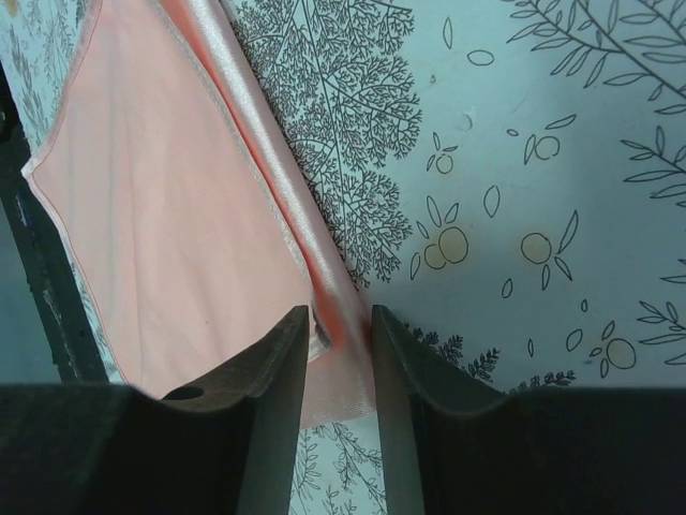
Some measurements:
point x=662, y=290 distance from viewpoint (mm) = 99
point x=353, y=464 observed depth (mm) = 180
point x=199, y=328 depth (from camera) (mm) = 227
